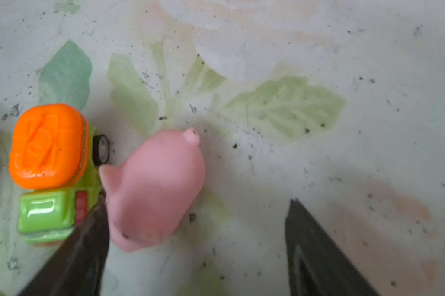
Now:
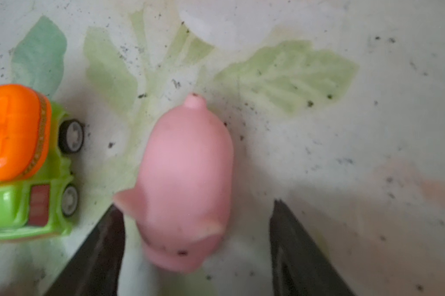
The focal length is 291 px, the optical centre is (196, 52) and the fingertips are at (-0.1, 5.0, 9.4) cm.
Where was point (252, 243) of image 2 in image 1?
[260, 247]
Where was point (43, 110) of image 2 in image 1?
[84, 126]
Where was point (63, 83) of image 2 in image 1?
[89, 102]
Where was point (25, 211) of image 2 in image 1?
[72, 214]
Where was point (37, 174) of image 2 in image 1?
[77, 183]
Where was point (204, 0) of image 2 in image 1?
[217, 36]
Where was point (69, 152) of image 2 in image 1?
[100, 164]
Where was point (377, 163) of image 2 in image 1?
[360, 181]
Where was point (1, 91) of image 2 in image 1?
[52, 109]
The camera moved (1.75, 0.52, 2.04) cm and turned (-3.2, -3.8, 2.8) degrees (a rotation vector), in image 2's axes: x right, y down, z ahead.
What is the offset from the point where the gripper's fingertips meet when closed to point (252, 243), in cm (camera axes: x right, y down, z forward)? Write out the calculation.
In image 1: (260, 247)
Lens distortion: small
Without the rotation = (260, 247) rotated by (3.2, 3.8, -2.8) degrees = (287, 224)
Parallax in x = 287 - 252 = 35 px
Pixels from centre = 287 - 196 = 91 px
Depth = (focal length * move right - pixels from centre * move ahead) / parallax = (291 * 1.75 - 91 * 2.04) / 35 = (509.25 - 185.64) / 35 = 323.61 / 35 = 9.2 cm
Right of the camera ~ 1.8 cm
Down from the camera ~ 5.7 cm
Offset = (right, down, depth) - fingertips = (1.8, 5.7, 9.2) - (-0.1, 5.0, 9.4) = (1.9, 0.7, -0.2) cm
Between the fingers? yes
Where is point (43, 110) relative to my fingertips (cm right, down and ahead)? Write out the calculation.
In image 1: (84, 126)
Lens distortion: small
Without the rotation = (84, 126) rotated by (3.2, 3.8, -2.8) degrees = (110, 112)
Parallax in x = 110 - 43 = 67 px
Pixels from centre = 110 - 196 = -86 px
Depth = (focal length * move right - pixels from centre * move ahead) / parallax = (291 * 1.75 - (-86) * 2.04) / 67 = (509.25 - (-175.44)) / 67 = 684.69 / 67 = 10.2 cm
Right of the camera = (x - centre x) * depth / focal length = (43 - 196) * 10.2 / 291 = -5.4 cm
Down from the camera = (y - centre y) * depth / focal length = (110 - 52) * 10.2 / 291 = 2.0 cm
Offset = (right, down, depth) - fingertips = (-5.4, 2.0, 10.2) - (-0.1, 5.0, 9.4) = (-5.3, -3.0, 0.8) cm
Between the fingers? no
